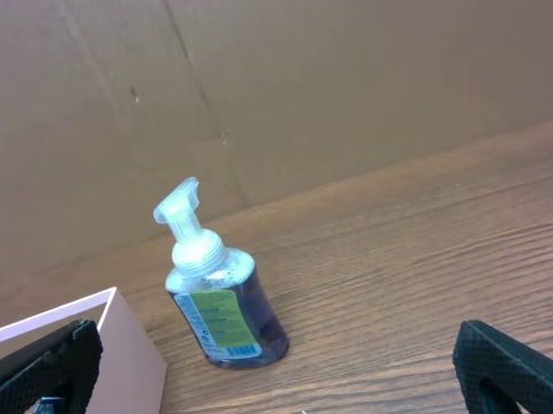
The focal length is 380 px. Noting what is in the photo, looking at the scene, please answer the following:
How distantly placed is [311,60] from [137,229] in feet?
1.35

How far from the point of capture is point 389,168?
600 mm

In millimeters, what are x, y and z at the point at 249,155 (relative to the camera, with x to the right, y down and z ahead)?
(-44, -83, 604)

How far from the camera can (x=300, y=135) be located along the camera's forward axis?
0.59m

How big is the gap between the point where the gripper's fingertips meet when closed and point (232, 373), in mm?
270

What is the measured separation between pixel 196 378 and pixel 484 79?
22.04 inches

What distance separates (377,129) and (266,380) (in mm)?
416

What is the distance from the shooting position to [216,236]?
310mm

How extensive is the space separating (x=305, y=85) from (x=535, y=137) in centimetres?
33.9

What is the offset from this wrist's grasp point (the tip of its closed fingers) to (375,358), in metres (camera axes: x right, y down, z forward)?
(0.081, 0.088, 0.208)

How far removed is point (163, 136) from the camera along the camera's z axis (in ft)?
1.94

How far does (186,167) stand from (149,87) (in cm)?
13.4

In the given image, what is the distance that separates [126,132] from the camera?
58.6 cm

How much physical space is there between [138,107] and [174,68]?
8.4 cm

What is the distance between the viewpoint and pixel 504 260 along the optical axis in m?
0.35

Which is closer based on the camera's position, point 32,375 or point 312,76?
point 32,375

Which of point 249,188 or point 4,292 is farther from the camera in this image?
point 4,292

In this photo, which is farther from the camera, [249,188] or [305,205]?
[249,188]

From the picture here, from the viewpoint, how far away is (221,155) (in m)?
0.60

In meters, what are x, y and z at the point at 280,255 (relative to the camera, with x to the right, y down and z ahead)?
(0.005, 0.063, 0.481)

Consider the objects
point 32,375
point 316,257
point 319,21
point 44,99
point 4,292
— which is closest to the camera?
point 32,375

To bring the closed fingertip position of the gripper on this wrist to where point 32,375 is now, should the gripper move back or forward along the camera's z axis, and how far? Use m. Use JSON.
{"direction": "back", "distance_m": 0.025}

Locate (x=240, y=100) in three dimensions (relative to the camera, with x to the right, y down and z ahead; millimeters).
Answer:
(-55, -162, 566)

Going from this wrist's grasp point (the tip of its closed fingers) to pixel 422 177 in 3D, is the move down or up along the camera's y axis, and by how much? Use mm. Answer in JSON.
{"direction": "up", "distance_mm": 77}

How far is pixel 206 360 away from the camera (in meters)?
0.36

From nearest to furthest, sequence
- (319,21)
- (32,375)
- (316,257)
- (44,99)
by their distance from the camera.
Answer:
(32,375), (316,257), (319,21), (44,99)

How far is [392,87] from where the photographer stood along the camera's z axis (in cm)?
55.9
